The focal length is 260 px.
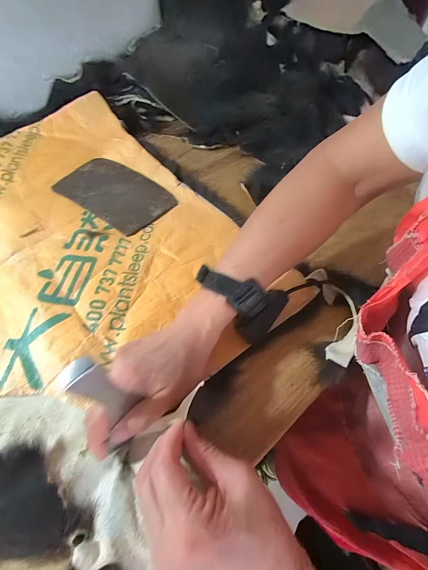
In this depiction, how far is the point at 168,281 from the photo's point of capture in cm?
35.8

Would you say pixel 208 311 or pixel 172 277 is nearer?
pixel 208 311

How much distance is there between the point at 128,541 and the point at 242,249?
0.874ft

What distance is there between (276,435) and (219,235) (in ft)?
0.898

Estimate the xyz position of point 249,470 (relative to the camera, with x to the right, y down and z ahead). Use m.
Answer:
(0.025, 0.133, 0.189)

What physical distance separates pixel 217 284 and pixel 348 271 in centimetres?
22.0

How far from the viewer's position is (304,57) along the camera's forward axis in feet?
1.914

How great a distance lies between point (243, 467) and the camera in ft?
0.624

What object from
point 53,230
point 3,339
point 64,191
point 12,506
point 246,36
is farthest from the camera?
point 246,36

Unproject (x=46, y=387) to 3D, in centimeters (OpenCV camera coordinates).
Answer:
(-17.8, 10.9, 28.0)

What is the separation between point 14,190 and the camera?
45.4cm

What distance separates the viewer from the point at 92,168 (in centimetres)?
49.5

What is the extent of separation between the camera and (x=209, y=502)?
0.166 metres

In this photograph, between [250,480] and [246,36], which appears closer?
[250,480]

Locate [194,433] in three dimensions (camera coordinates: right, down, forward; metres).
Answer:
(-0.016, 0.118, 0.209)

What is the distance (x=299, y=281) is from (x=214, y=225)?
0.531ft

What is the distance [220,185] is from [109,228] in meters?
0.216

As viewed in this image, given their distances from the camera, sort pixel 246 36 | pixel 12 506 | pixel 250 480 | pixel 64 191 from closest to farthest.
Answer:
pixel 250 480
pixel 12 506
pixel 64 191
pixel 246 36

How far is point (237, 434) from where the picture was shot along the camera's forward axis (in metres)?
0.270

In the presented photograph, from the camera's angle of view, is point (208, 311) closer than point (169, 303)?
Yes

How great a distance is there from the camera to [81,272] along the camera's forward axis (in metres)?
0.363

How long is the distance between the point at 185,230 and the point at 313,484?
51.9 centimetres

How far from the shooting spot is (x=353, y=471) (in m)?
0.384
